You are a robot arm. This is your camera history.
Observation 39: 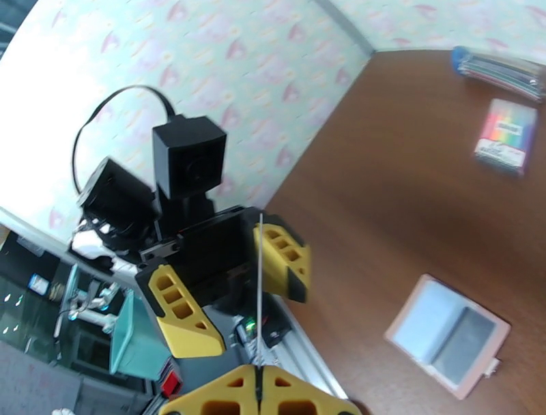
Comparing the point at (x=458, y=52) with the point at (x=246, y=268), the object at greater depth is the point at (x=458, y=52).
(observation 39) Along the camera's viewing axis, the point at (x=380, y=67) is 64.3 centimeters out.
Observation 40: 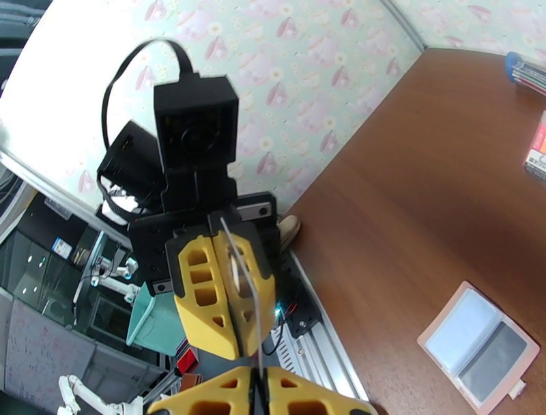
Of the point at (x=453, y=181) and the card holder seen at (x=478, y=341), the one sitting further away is the point at (x=453, y=181).
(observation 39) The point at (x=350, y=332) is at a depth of 40.6 centimeters.
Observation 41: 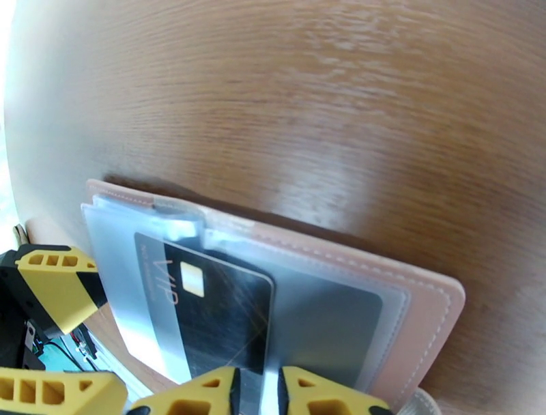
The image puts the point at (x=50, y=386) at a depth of 6.4 centimeters.
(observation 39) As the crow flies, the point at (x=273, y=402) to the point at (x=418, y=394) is 32.6 centimeters.
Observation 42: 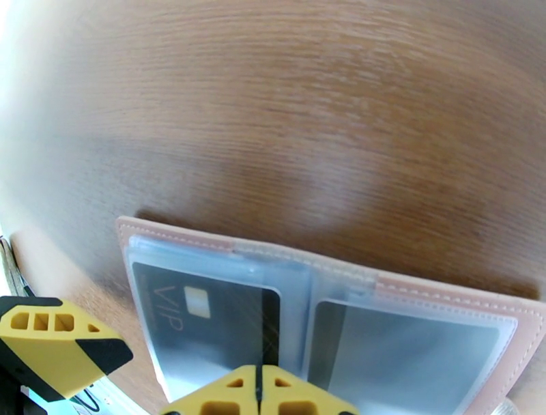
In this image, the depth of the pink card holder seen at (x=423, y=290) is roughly 6.2 centimeters.
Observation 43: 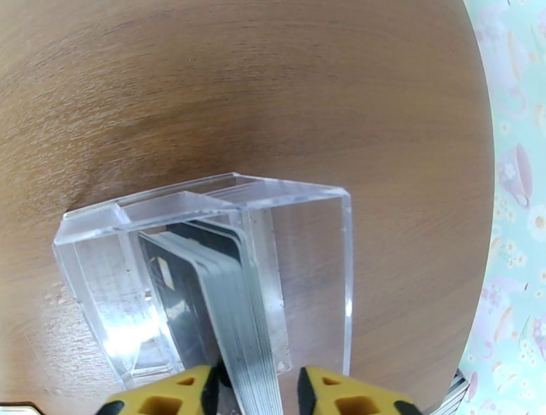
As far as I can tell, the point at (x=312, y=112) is 13.9 centimeters from the camera.
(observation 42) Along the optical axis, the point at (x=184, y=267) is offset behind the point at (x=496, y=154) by 3.8 centimeters.
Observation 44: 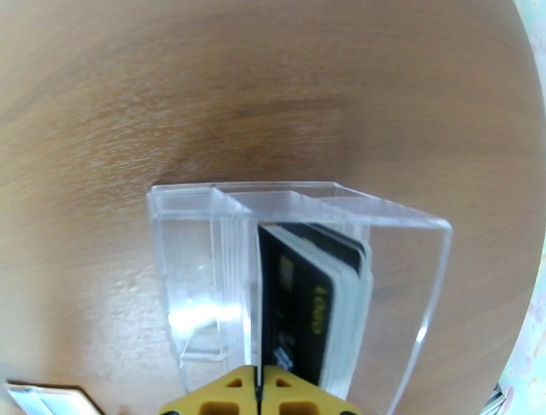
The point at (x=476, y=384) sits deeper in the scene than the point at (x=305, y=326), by 12.6 centimeters.
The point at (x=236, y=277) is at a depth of 15.0 centimeters.
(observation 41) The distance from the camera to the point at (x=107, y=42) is 8.9 centimeters.
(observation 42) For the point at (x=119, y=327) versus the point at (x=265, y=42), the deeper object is the point at (x=119, y=327).
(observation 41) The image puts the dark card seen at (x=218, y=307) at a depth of 8.9 centimeters.
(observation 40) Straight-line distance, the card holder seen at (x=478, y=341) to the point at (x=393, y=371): 12.6 centimeters.
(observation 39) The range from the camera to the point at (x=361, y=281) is 43.7 centimeters.
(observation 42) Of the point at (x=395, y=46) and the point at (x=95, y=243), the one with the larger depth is the point at (x=95, y=243).
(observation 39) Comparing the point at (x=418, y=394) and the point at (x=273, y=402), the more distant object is the point at (x=418, y=394).
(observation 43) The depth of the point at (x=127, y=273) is 13.1 centimeters.
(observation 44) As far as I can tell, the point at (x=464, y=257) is 16.2 centimeters from the camera.
